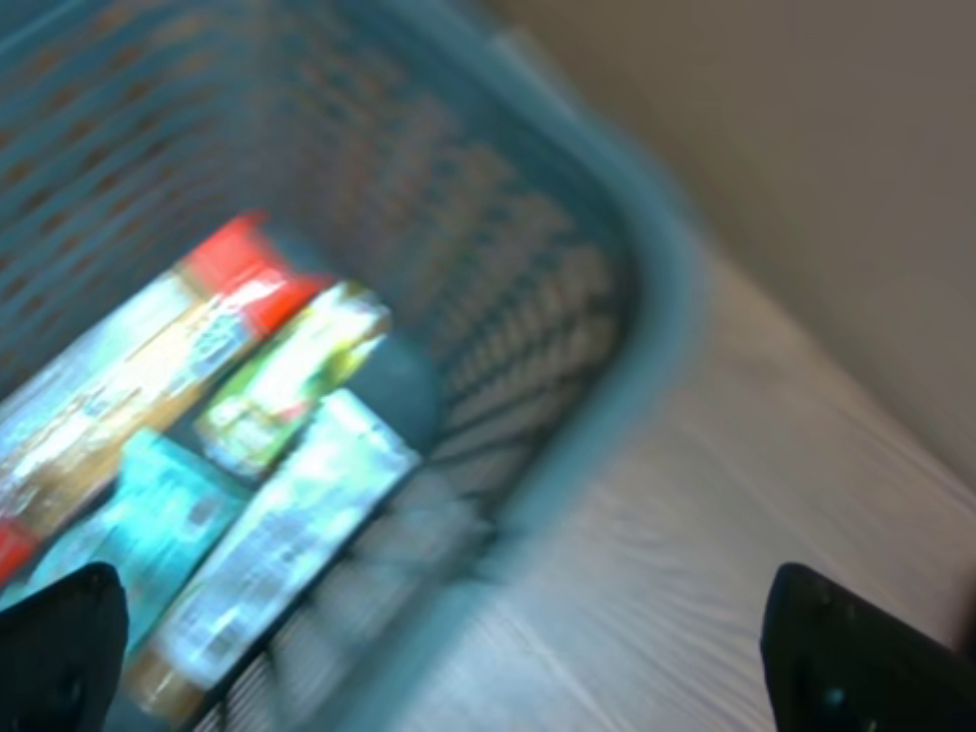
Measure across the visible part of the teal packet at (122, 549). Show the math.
Actual span ≈ 7.3 cm
Edges: (85, 521), (178, 593)
Span in the image = √((178 − 85)² + (593 − 521)²) = 118 px
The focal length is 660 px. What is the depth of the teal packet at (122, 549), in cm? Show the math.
Depth = focal length × actual span / span in the image = 660 × 7.3 / 118 = 40.8 cm
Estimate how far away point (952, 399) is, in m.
0.558
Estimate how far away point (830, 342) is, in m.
0.612
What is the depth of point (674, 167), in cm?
61.3
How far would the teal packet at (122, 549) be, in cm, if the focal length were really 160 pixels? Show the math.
Depth = focal length × actual span / span in the image = 160 × 7.3 / 118 = 9.9 cm
